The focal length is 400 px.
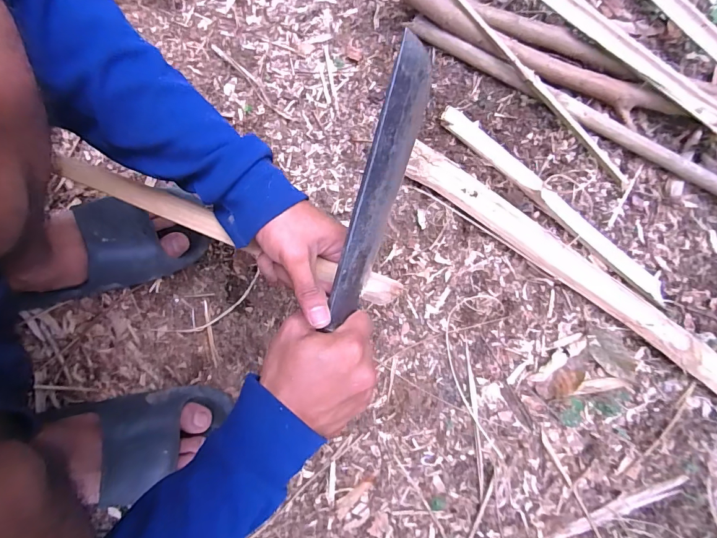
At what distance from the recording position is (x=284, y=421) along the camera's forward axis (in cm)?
29.4

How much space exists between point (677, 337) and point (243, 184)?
1.828 feet

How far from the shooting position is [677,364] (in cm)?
53.1

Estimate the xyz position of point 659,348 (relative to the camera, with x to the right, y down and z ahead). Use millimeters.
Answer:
(369, 97, 526)

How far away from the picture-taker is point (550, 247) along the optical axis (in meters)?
0.53

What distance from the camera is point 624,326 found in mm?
538

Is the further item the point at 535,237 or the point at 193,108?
the point at 535,237

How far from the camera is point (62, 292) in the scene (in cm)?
45.4

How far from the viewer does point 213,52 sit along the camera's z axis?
1.748ft

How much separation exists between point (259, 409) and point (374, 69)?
0.47m

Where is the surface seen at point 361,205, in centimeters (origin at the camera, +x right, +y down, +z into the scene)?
(0.1, -4.6, 28.3)

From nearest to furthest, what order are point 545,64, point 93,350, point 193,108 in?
point 193,108
point 93,350
point 545,64

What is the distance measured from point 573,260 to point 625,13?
39.1 centimetres

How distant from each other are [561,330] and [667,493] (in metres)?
0.22

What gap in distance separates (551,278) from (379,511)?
0.35 m

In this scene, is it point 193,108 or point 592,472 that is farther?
point 592,472

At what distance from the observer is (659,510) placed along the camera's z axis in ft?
1.71

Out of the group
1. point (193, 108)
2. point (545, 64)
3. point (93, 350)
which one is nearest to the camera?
point (193, 108)

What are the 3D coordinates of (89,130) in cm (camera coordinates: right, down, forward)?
(-21.5, -11.0, 29.5)

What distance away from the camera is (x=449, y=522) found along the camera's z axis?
19.26 inches

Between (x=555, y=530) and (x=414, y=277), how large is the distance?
336mm

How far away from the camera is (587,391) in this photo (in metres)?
0.53

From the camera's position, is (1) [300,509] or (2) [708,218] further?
(2) [708,218]
